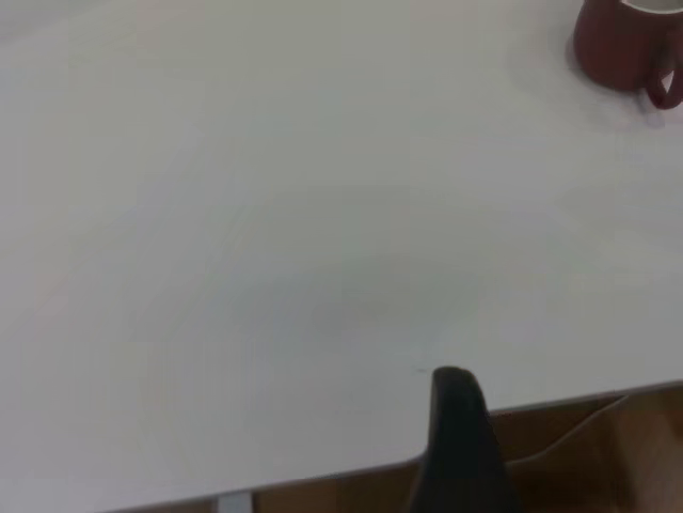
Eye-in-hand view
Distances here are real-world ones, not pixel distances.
> Pixel [456, 201] is how far from pixel [513, 408]?
about 16.9 cm
> Pixel [304, 454] is how far from pixel [624, 342]?
about 24.0 cm
> Pixel [285, 290] is how far from pixel [569, 370]?
about 21.5 cm
> At what distance from the camera does pixel [569, 370] appear?
about 46.4 cm
> Find the depth of pixel [304, 454].
about 45.0 cm
> farther from camera: pixel [513, 408] or pixel [456, 201]?
pixel [456, 201]
> How far away does pixel [417, 404] sit from the point where this was shot?
about 11.0 cm
> What's the depth of pixel [285, 290] in this frame?
about 50.1 cm
